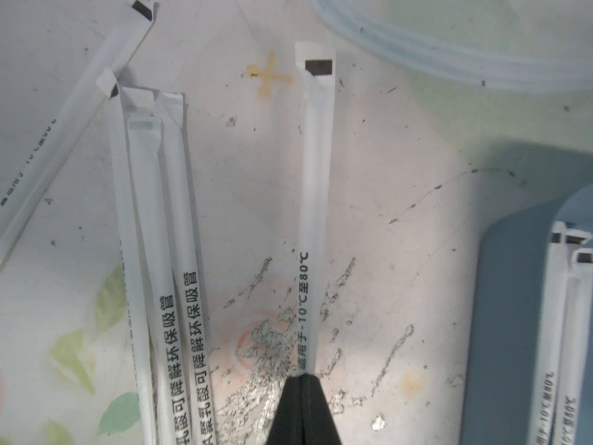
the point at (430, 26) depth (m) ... 0.141
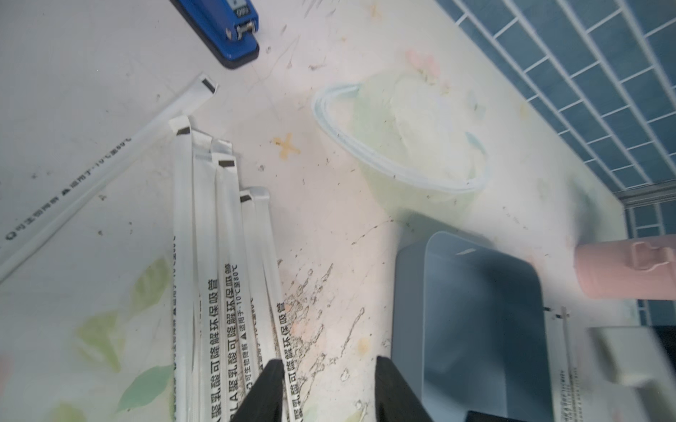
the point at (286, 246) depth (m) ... 0.187
